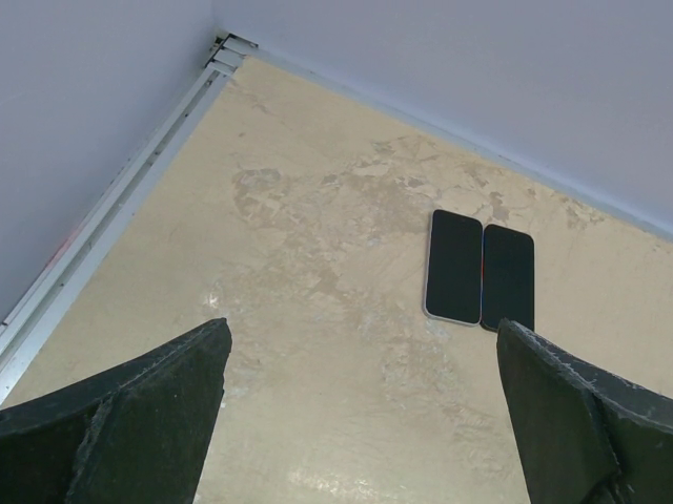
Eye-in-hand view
Which way is the bare phone seen at column 453, row 286 from the gripper, left or right?
Answer: right
Going 10 centimetres along the direction the fingers point: short of the bare phone seen at column 453, row 286 still?
Answer: yes
